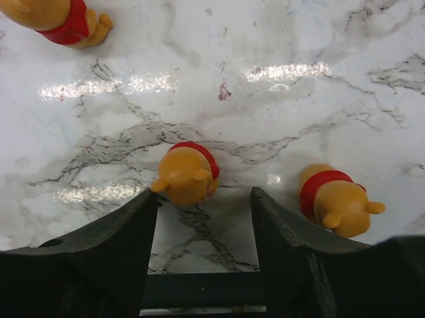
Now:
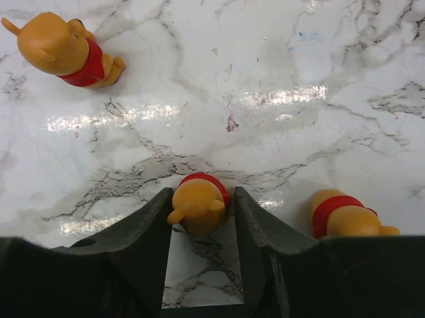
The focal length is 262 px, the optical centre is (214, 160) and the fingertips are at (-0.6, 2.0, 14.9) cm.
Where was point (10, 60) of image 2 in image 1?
out of view
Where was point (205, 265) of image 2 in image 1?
[192, 235]
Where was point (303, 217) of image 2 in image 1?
[292, 191]
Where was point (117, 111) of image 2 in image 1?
[104, 74]
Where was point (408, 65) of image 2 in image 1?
[413, 37]
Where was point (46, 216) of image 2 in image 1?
[32, 181]
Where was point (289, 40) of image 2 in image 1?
[289, 3]
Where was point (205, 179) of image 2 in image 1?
[194, 148]
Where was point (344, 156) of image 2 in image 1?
[338, 130]
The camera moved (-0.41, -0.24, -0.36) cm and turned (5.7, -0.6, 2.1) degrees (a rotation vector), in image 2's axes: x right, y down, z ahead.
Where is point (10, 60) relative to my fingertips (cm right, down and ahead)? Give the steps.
In image 1: out of view, so can't triangulate
Depth ≈ 15.1 cm
Right of the camera ≈ -11.9 cm
Down from the camera ≈ -5.9 cm
Offset = (right, down, depth) - fingertips = (-11.9, -5.9, 15.1) - (-0.6, 2.0, 14.9) = (-11.3, -7.9, 0.2) cm
Between the fingers? no
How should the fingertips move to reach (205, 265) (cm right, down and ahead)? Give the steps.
In image 1: (192, 235)
Lens distortion: small
Without the rotation = (192, 235) rotated by (-5.7, 0.6, -2.1) degrees = (197, 265)
Shift in x = 197 - 205 = -8 px, too small to triangulate
Depth ≈ 15.5 cm
Right of the camera = (x - centre x) * depth / focal length = (205 - 214) * 15.5 / 262 = -0.5 cm
Down from the camera = (y - centre y) * depth / focal length = (265 - 160) * 15.5 / 262 = 6.2 cm
Offset = (right, down, depth) - fingertips = (-0.5, 6.2, 15.5) - (-0.6, 2.0, 14.9) = (0.1, 4.2, 0.6) cm
Between the fingers? no
